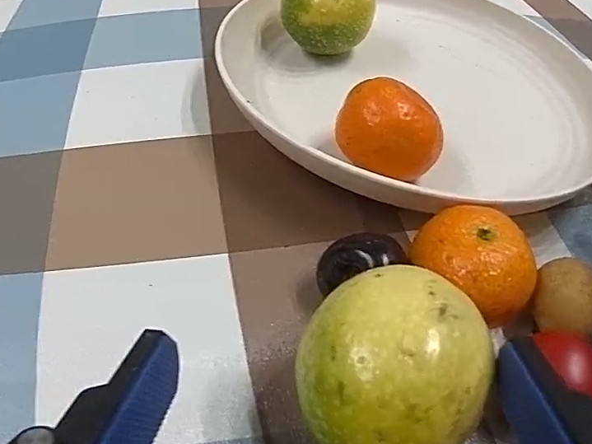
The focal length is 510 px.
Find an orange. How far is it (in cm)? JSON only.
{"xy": [474, 249], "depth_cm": 14.1}
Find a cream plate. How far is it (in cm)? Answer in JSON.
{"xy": [529, 119], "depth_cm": 24.6}
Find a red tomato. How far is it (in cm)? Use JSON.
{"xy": [571, 353], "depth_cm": 12.5}
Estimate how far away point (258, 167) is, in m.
0.200
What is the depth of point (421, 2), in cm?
30.0
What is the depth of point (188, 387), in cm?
13.4
